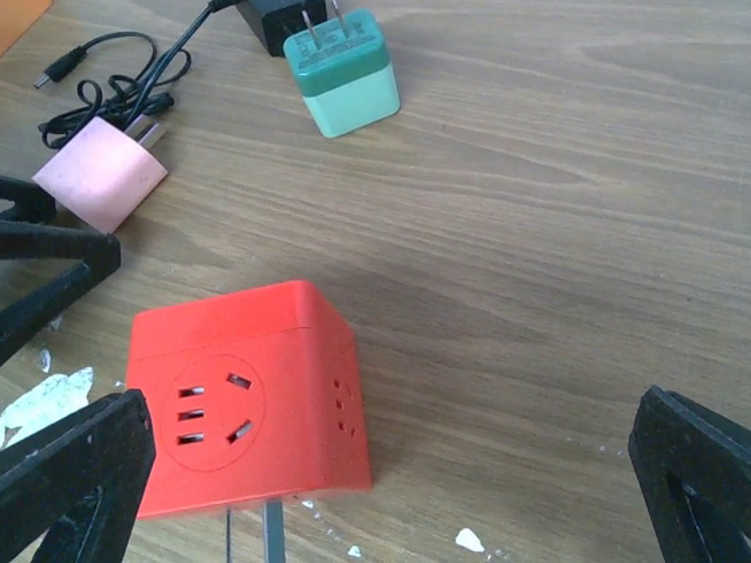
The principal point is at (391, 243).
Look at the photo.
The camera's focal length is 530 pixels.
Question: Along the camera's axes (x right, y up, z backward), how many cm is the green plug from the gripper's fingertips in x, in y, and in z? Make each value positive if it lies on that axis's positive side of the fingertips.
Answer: (-1.9, 10.2, -12.3)

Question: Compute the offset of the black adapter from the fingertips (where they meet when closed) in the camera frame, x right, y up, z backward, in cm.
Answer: (-5.8, 15.2, -16.2)

